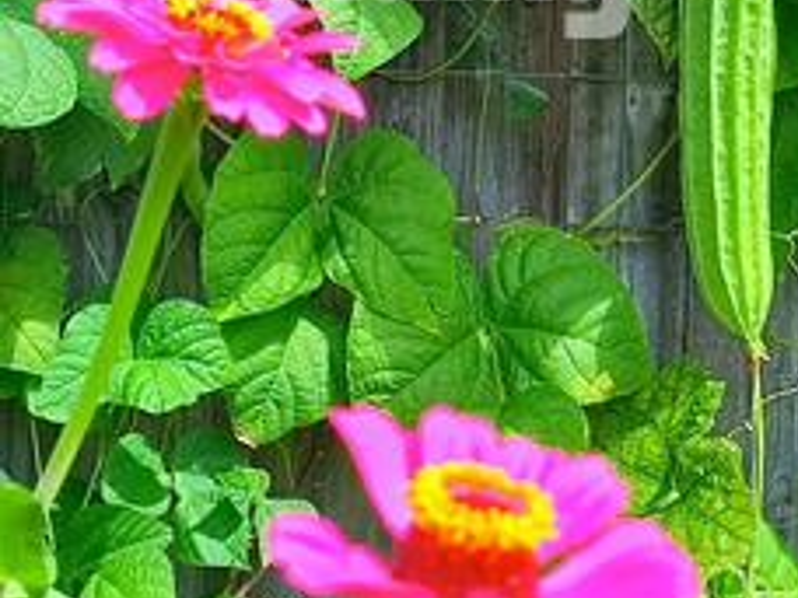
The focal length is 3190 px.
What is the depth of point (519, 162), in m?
1.366
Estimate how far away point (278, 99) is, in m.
0.762
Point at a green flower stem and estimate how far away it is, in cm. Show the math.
Pixel: (127, 288)
Edge pixels: (47, 508), (190, 99)
Size in the image = sqrt((190 - 47)^2 + (508 - 99)^2) = 433 px
Real size: about 10.5 cm
Depth = focal length * real size / size in the image = 3190 * 10.5 / 433 = 77.4 cm
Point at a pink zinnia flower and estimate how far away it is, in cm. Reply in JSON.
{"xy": [498, 543], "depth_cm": 68.3}
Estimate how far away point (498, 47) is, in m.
1.354
